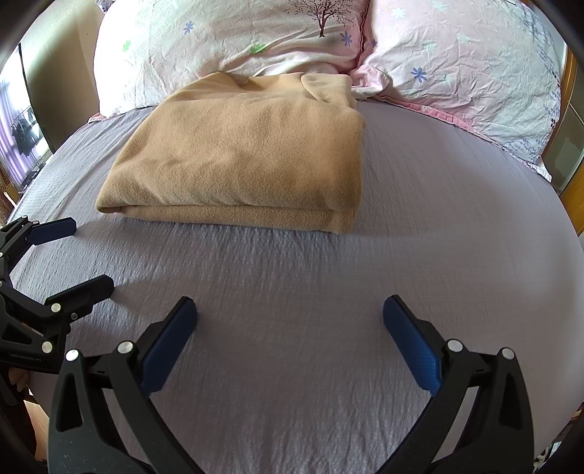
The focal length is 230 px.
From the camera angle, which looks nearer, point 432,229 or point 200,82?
point 432,229

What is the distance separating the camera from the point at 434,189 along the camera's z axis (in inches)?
6.79

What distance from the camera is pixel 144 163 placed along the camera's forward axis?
0.124m

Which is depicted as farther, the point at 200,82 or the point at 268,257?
the point at 200,82

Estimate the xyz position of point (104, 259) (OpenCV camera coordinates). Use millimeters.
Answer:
(-144, 16, 130)

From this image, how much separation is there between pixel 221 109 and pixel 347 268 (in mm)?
137

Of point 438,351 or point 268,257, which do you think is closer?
point 438,351

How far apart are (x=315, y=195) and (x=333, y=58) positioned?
28.8cm

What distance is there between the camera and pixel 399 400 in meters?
0.084

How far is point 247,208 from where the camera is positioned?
0.126 meters

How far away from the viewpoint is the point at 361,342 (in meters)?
0.105

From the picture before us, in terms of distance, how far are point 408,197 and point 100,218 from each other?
0.901ft

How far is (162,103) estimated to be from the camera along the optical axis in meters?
0.158

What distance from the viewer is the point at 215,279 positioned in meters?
0.125

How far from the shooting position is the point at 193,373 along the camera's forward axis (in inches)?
3.70

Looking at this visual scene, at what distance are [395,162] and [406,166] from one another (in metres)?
0.012

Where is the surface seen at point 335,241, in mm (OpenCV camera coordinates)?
(29, 2, 140)
